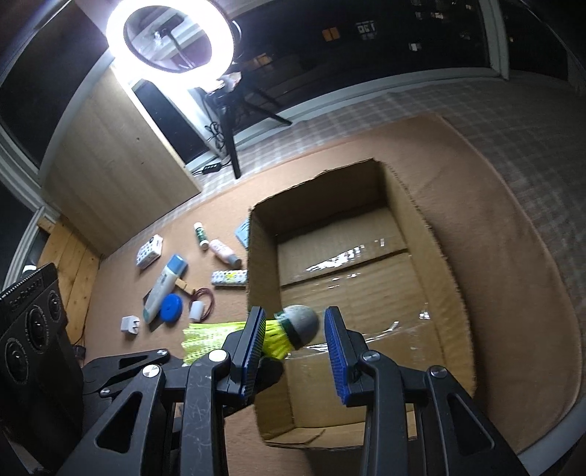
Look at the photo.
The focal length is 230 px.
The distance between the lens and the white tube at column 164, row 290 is 0.339 m.
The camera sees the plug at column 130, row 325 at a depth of 0.341 m.
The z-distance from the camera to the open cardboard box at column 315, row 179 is 0.250 m.
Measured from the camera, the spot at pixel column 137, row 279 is 0.445 m away.
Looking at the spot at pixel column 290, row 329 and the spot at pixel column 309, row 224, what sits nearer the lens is the spot at pixel column 290, row 329.
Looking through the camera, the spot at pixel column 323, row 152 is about 0.378 m away.
